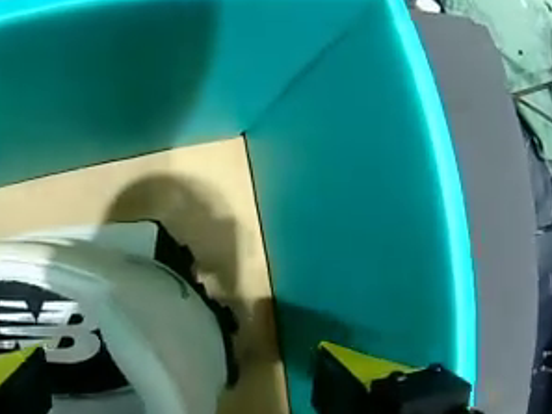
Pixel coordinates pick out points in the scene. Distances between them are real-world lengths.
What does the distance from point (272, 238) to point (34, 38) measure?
149 mm

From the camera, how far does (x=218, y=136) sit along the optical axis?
19.3cm

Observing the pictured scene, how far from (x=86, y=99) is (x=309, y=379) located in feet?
0.514

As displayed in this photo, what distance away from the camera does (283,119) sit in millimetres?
158

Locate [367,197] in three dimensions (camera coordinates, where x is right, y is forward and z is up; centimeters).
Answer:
(2.7, 11.6, 0.3)

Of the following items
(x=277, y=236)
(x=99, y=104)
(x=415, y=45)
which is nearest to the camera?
(x=415, y=45)

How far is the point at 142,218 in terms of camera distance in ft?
0.608

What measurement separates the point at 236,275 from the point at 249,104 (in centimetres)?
9.0

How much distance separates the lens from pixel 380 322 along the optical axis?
11.8cm

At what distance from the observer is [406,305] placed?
0.105 m

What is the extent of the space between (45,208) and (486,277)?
0.308 meters

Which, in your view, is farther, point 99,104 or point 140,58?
point 99,104

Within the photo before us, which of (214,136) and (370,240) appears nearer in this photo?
(370,240)

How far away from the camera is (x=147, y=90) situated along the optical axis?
11.0 cm

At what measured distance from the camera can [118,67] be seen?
0.089 metres

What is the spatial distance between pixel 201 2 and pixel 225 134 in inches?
4.81

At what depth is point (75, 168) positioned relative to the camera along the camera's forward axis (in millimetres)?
172

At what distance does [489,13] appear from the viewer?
1.518 meters

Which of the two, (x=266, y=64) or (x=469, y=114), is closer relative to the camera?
(x=266, y=64)

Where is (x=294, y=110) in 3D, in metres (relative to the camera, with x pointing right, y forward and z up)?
(0.008, 0.148, 0.036)

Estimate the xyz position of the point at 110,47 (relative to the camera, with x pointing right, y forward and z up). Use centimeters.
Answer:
(-3.6, 7.8, 3.7)

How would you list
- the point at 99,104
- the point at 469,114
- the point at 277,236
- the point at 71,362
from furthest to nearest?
the point at 469,114, the point at 277,236, the point at 71,362, the point at 99,104

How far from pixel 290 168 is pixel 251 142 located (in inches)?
1.73
